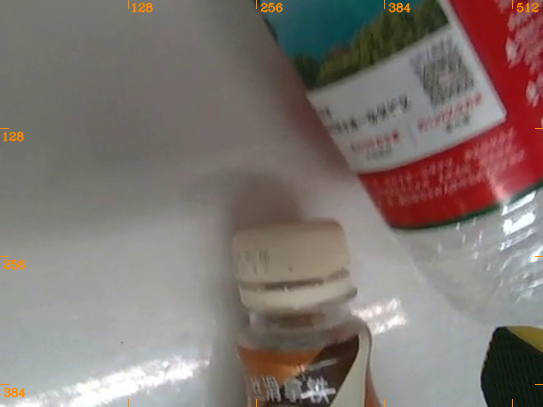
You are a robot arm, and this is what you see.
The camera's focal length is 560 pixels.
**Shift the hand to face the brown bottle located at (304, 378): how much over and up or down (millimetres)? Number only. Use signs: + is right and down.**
[25, 40]

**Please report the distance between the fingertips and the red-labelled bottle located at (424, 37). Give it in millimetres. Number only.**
82

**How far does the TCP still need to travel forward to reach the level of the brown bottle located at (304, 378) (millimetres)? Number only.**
31

